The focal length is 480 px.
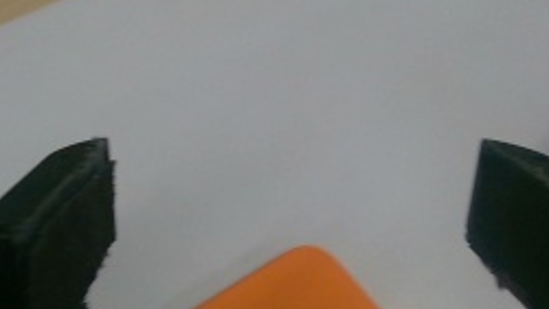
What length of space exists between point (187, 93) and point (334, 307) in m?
0.145

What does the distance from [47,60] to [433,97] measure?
0.235m

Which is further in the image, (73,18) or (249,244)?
(73,18)

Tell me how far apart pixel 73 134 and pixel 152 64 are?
2.69 inches

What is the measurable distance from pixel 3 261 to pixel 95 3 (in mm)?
296

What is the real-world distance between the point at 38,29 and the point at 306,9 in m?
0.182

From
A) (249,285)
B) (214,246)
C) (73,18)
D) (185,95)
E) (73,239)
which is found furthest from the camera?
(73,18)

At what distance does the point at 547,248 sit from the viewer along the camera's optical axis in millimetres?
77

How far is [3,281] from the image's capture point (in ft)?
0.201

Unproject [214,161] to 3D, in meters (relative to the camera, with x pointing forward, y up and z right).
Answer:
(0.243, -0.003, -0.031)

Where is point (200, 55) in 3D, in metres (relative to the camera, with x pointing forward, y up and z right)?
(0.295, 0.062, -0.046)

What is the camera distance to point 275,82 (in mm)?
288

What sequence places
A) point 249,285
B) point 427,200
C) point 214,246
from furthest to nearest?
point 427,200, point 214,246, point 249,285

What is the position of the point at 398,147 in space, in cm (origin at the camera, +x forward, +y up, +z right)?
(26.6, 0.4, 6.8)

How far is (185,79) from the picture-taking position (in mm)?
279

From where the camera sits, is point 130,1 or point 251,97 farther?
point 130,1

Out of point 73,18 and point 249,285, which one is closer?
point 249,285

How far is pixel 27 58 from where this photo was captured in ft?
0.899

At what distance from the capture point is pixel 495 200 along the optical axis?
8.9 cm

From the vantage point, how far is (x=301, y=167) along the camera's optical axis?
0.814 ft

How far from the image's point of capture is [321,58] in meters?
0.308

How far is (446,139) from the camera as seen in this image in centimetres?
27.5

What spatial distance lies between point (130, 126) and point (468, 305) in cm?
18.4
